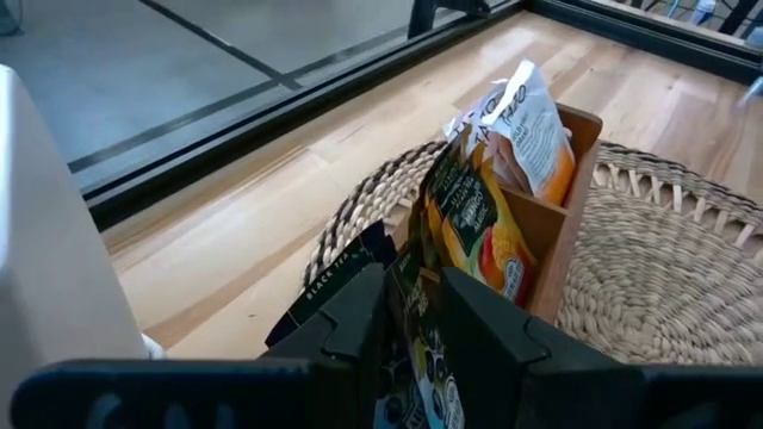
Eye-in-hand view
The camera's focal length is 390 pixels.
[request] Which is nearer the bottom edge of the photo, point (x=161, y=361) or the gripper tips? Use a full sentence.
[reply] Point (x=161, y=361) is closer to the bottom edge than the gripper tips.
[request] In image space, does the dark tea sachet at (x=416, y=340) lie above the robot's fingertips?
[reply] No.
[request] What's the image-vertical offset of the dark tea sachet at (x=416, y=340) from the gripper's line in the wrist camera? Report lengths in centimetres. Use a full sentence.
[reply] To bring the jaws onto the dark tea sachet at (x=416, y=340) vertically in the wrist view, the gripper should travel 2.6 centimetres down.
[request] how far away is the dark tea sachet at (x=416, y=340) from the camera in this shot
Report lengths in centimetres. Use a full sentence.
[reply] The z-distance from the camera to the dark tea sachet at (x=416, y=340) is 12.8 centimetres.
